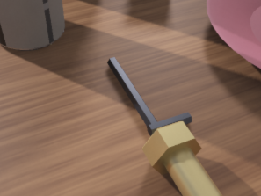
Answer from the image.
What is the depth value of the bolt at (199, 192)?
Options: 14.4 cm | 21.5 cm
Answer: 14.4 cm
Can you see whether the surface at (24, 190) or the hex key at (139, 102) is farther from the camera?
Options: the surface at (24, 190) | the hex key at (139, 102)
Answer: the hex key at (139, 102)
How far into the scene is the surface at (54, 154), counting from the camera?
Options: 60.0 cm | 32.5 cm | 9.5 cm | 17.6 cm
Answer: 17.6 cm
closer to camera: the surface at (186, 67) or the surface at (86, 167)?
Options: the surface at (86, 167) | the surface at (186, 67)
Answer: the surface at (86, 167)
